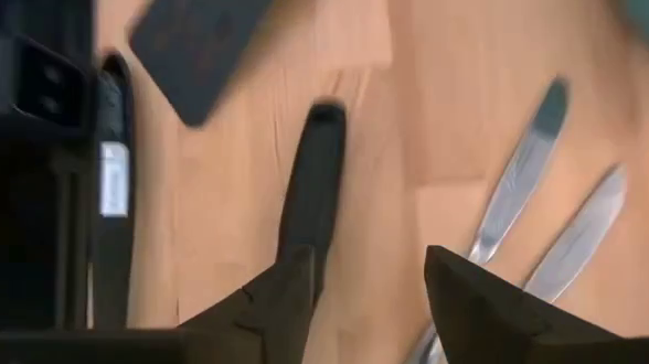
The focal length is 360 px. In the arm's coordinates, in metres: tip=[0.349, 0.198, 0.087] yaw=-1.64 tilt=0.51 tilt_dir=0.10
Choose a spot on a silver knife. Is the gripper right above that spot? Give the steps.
Silver knife: at (576, 245)
Where the gripper would land: (375, 255)
Gap right in the image: about 0.113 m
Gap up in the image: about 0.006 m
Image right, in the arm's axes = (cos(yaw), sin(yaw)) = (cos(-1.64), sin(-1.64)) = (-0.069, -0.998)
Image up, in the arm's axes = (-sin(yaw), cos(yaw)) = (0.998, -0.069)
Move = gap right * image right + gap up * image up = 0.113 * (-0.069, -0.998) + 0.006 * (0.998, -0.069) = (-0.002, -0.113) m
Goal = tip + move = (0.349, 0.198) + (-0.002, -0.113) = (0.347, 0.085) m
Distance to move = sqrt((-0.002)^2 + (-0.113)^2) = 0.113 m
Lined up (within 0.02 m)? 0.113 >= 0.02, so no
